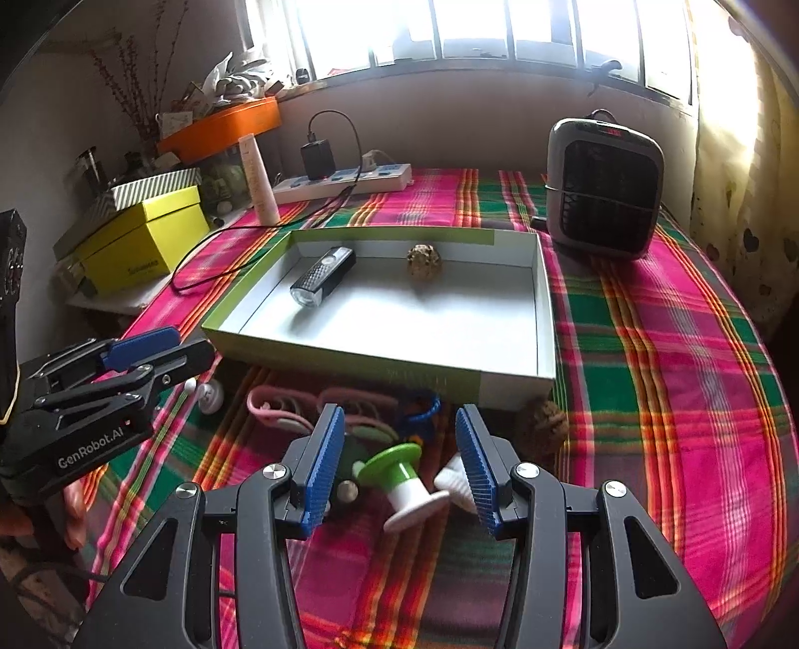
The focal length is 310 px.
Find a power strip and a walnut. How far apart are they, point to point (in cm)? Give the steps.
Power strip: at (389, 176), depth ~ 41.4 cm
Walnut: at (423, 257), depth ~ 23.7 cm
Offset in the image plane ~ 17.6 cm
Depth offset = 41.4 - 23.7 = 17.7 cm
Straight-line distance = sqrt(offset in the image plane**2 + depth offset**2) = sqrt(17.6**2 + 17.7**2) = 25.0 cm
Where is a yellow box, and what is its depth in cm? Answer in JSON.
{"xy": [148, 239], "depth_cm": 33.7}
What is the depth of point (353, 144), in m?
0.562
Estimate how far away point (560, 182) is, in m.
0.224
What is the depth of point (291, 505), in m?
0.069
